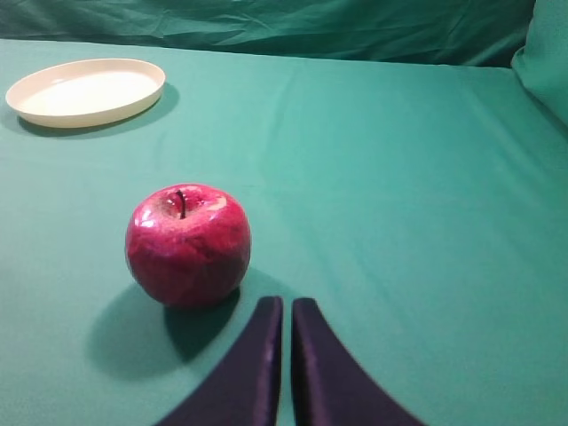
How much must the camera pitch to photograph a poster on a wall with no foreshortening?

39°

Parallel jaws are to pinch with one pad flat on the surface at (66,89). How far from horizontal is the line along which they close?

87°

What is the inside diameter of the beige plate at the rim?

17.9 centimetres

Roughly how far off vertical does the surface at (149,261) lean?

20°

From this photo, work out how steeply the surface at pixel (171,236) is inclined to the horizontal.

26°

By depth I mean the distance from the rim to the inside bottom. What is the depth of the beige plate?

2.0 centimetres

